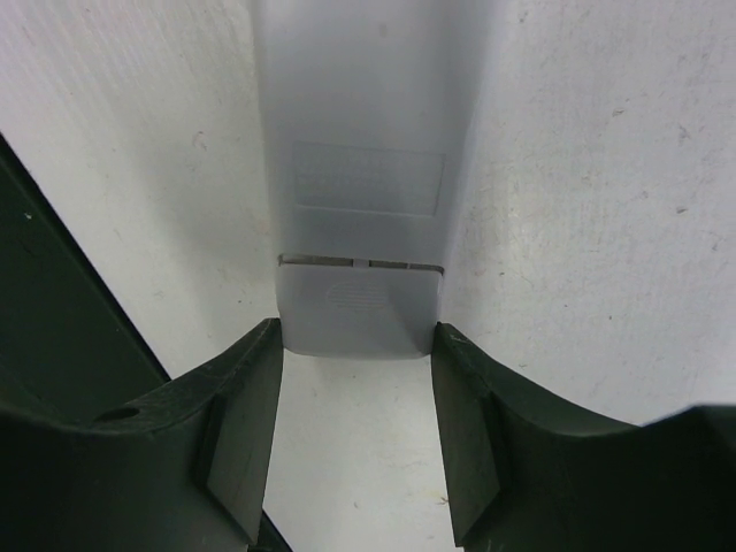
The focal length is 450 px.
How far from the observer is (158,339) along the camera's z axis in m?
0.182

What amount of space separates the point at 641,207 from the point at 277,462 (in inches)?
7.87

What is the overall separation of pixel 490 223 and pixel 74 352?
0.176m

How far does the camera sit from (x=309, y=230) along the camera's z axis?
0.124m

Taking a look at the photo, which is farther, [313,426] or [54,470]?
[313,426]

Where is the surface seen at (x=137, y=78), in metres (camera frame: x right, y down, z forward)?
(-0.061, -0.053, 0.120)

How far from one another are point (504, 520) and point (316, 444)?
0.519 ft

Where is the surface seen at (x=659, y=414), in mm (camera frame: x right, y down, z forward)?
(125, 59, 190)

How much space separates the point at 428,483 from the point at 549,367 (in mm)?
102

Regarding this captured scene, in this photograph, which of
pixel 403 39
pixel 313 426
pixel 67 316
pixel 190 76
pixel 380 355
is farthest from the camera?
pixel 313 426

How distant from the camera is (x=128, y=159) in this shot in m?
0.135

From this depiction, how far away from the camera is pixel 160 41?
0.114 meters

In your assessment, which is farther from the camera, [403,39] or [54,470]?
[403,39]

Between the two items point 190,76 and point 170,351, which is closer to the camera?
point 190,76

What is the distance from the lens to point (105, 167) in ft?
0.449

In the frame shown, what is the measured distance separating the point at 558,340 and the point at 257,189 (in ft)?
0.395

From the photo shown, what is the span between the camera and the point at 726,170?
12.5 centimetres

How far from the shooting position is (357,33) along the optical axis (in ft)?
0.315

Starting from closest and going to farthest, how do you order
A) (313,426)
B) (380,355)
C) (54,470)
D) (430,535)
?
(54,470)
(380,355)
(313,426)
(430,535)

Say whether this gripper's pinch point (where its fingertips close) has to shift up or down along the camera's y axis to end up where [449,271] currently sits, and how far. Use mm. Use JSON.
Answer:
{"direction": "up", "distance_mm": 20}

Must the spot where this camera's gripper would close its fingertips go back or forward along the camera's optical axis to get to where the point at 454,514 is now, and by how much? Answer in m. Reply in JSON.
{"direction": "back", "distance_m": 0.037}

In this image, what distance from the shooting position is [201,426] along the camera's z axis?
7.3 centimetres

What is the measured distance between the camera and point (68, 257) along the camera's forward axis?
159 millimetres

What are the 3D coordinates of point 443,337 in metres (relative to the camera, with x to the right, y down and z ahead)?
(0.022, 0.018, 0.128)

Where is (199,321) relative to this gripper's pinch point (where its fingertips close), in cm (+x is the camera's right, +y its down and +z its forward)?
(-6.1, -0.1, 2.5)

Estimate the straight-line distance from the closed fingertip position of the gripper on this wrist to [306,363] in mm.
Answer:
45

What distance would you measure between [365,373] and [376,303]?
0.061 meters
